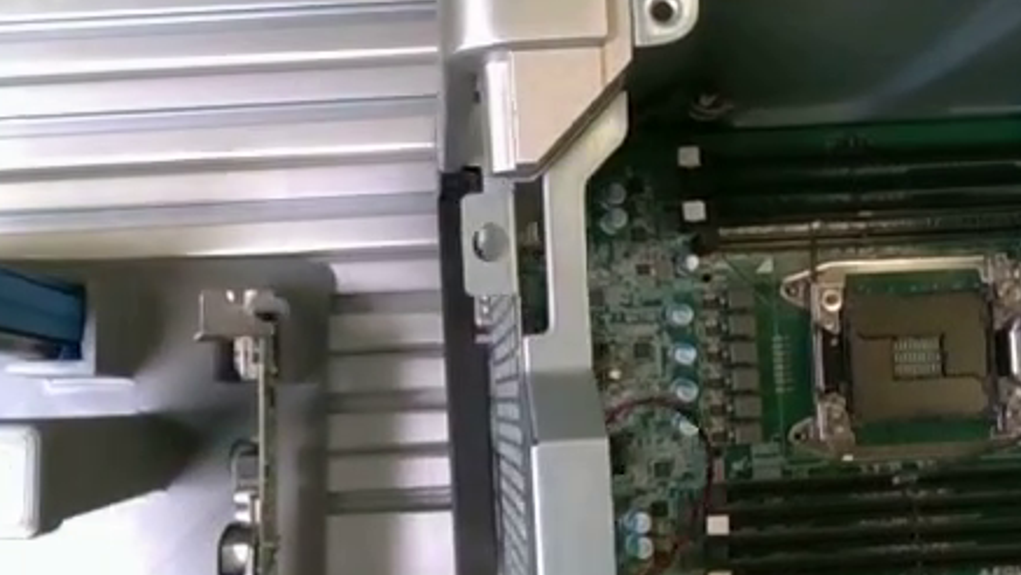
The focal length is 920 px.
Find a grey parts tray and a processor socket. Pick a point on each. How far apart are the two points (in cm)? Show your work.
Grey parts tray: pixel (127, 573), depth ≈ 36.1 cm
Processor socket: pixel (921, 351), depth ≈ 35.3 cm
Difference across the image ≈ 32.1 cm
Depth difference = 36.1 - 35.3 = 0.8 cm
Straight-line distance = sqrt(difference across the image^2 + depth difference^2) = sqrt(32.1^2 + 0.8^2) = 32.1 cm
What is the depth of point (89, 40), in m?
0.382
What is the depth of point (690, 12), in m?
0.209
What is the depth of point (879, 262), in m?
0.355
